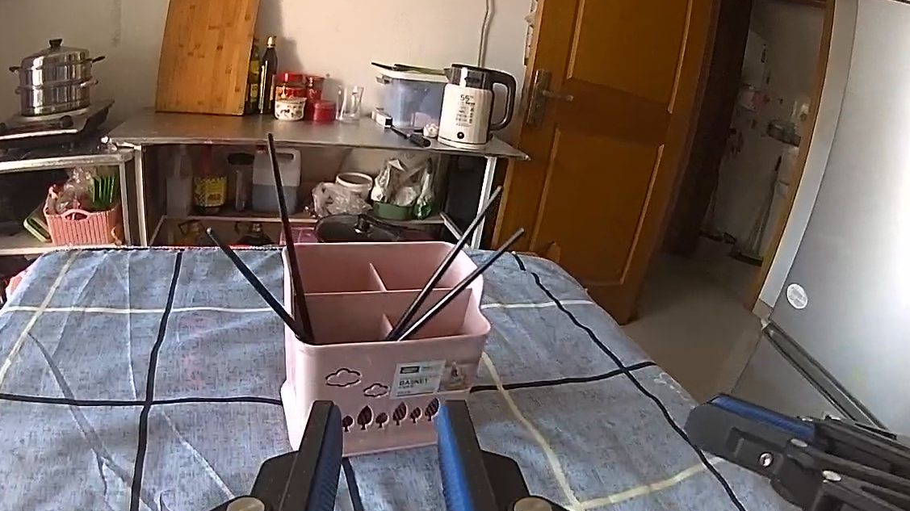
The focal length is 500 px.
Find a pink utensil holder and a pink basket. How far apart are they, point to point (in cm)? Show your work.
Pink utensil holder: pixel (388, 390), depth ≈ 36.3 cm
Pink basket: pixel (74, 226), depth ≈ 116.0 cm
Difference across the image ≈ 91.1 cm
Depth difference = 116.0 - 36.3 = 79.7 cm
Total distance = √(difference across the image² + depth difference²) = √(91.1² + 79.7²) = 121.0 cm
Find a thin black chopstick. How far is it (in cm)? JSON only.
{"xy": [401, 332], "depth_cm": 35.0}
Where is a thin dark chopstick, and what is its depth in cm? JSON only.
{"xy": [294, 270], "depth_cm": 34.7}
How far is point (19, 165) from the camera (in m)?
1.009
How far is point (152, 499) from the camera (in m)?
0.302
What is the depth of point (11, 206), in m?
1.163
